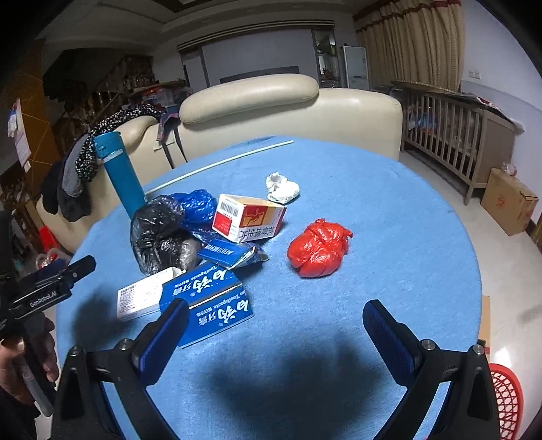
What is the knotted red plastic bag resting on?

The red bag is resting on the blue tabletop.

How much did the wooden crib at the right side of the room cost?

The photo doesn't show what the crib cost, so I can't tell.

Please tell me the depth of the round blue table near (389, 203) as seen from the camera.

Approximately 32.4cm

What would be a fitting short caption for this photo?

Robot gripper facing a cluttered blue table

Range to the point at (370, 69)?

Approximately 262.9cm

